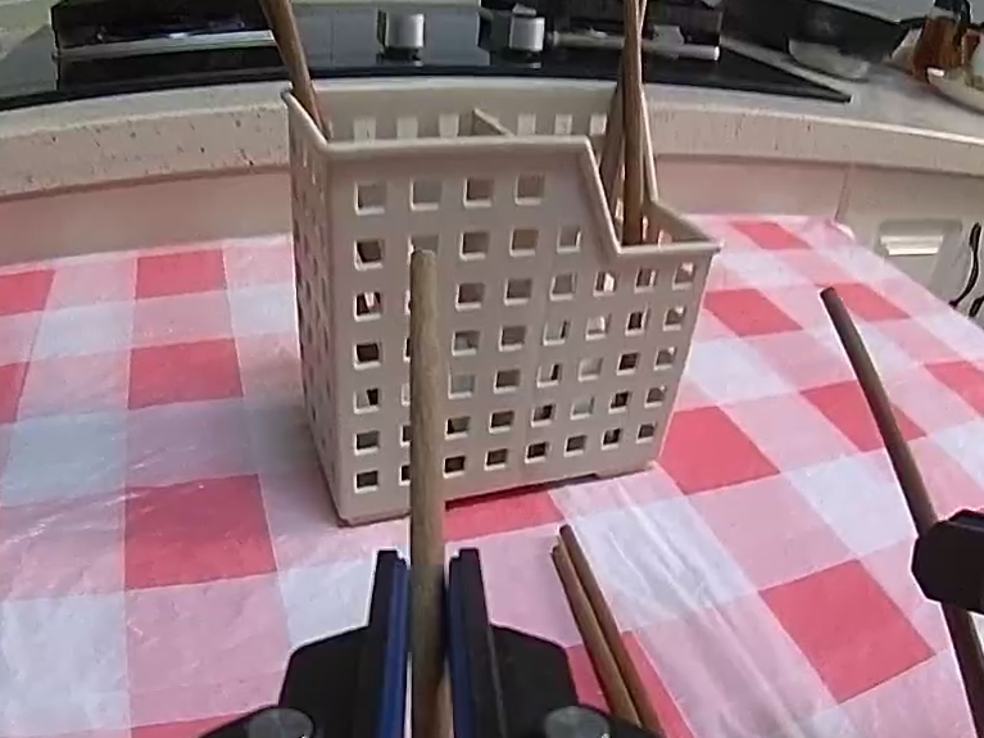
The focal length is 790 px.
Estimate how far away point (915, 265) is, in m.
0.77
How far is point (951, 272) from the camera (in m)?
0.80
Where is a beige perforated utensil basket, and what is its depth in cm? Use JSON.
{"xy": [563, 322], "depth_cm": 27.6}
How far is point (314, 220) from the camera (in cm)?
24.8
